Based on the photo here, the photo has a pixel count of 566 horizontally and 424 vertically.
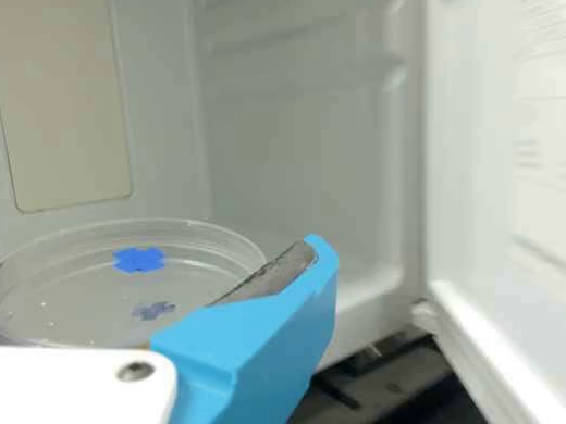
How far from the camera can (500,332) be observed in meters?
0.212

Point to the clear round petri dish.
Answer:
[69,292]

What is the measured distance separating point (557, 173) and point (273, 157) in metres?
0.288

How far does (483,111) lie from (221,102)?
1.043 ft

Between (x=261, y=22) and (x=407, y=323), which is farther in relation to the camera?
(x=261, y=22)

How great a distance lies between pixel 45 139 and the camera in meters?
0.438

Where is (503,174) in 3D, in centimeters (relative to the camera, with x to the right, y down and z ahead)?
(9.1, -1.6, 19.6)

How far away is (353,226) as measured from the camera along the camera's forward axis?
0.353 m

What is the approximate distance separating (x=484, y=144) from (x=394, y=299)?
0.143 metres

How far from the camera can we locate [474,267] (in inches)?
9.23

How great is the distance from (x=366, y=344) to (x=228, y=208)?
0.246 metres

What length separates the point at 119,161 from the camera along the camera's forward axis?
1.572ft

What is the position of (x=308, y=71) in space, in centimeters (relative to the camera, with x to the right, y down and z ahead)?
(2.0, -11.0, 36.6)

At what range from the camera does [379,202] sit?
0.328 metres

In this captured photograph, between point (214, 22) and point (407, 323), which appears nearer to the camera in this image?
point (407, 323)

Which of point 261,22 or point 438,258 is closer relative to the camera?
point 438,258

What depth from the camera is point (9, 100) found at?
1.371 ft

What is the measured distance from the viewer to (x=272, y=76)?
40.5 centimetres
